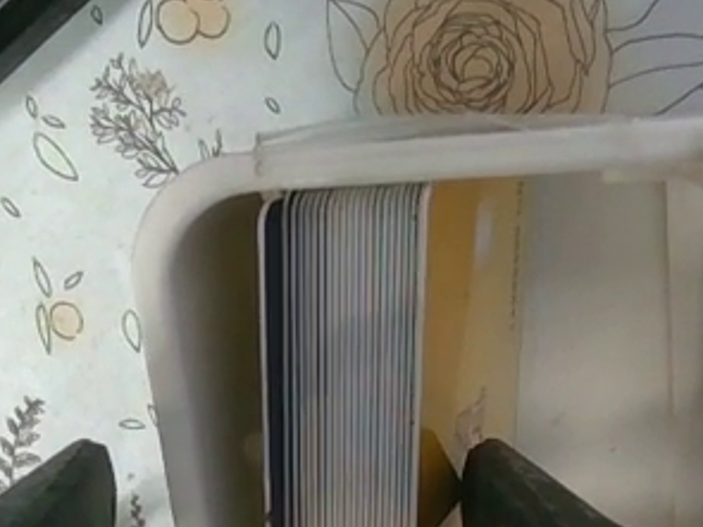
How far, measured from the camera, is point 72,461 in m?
0.127

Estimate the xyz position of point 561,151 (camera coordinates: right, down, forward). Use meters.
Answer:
(0.023, -0.012, 0.118)

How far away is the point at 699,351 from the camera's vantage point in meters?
0.177

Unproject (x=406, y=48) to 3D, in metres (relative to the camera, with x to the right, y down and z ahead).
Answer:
(0.009, -0.036, 0.179)

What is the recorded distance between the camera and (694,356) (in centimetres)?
17.8

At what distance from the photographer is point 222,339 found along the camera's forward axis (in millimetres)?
136

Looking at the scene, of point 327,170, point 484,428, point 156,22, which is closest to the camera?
point 327,170

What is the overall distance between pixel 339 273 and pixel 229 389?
24 millimetres

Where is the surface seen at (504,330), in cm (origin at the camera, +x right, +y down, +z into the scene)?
(2.5, 1.1, 17.1)

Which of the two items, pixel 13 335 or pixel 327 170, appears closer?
pixel 327 170

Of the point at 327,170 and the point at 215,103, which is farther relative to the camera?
the point at 215,103

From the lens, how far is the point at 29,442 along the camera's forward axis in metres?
0.210

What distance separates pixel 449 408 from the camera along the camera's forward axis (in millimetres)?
142

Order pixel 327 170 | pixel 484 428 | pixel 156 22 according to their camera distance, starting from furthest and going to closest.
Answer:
pixel 156 22, pixel 484 428, pixel 327 170

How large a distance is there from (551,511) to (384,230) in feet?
0.127

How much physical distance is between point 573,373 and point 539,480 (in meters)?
0.064

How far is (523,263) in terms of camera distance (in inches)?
7.10

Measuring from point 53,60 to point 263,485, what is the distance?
0.309 ft

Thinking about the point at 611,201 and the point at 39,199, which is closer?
the point at 611,201

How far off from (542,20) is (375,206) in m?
0.065

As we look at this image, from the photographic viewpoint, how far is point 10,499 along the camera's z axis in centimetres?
11.3

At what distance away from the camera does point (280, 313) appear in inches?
5.12

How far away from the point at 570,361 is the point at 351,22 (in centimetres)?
7.0
